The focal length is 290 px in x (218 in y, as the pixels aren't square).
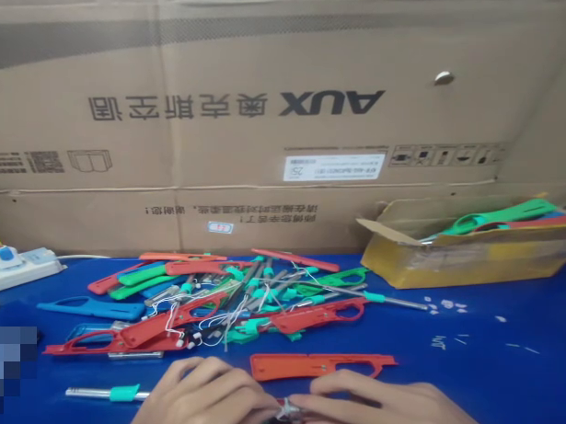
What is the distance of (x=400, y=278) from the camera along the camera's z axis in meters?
0.472

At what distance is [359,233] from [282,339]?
1.036 ft

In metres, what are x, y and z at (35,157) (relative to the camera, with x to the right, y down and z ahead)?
(-0.361, -0.110, 0.384)

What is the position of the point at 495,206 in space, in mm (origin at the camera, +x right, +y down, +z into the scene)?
(346, -4, 609)

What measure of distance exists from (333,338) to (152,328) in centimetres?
21.1

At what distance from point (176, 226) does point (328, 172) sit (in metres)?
0.270

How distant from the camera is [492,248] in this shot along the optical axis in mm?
477

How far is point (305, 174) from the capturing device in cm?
48.8

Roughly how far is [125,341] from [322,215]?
0.392 meters

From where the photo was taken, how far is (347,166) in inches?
19.51

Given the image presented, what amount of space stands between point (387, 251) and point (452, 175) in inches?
7.30

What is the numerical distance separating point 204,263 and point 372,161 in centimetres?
32.4

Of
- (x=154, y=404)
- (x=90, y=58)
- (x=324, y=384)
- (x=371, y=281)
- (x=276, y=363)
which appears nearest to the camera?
(x=154, y=404)

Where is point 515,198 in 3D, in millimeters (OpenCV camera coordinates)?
(375, -21, 612)

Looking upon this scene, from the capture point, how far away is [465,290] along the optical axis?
512 mm

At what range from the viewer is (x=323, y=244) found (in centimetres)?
56.9

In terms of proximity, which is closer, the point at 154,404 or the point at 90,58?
the point at 154,404

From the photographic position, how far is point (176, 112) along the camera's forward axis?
0.405 metres

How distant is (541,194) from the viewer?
60.6 cm

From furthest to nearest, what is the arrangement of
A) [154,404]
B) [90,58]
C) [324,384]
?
[90,58], [324,384], [154,404]

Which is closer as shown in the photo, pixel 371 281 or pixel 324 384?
pixel 324 384

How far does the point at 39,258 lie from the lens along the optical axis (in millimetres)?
401

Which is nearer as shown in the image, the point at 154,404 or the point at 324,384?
the point at 154,404
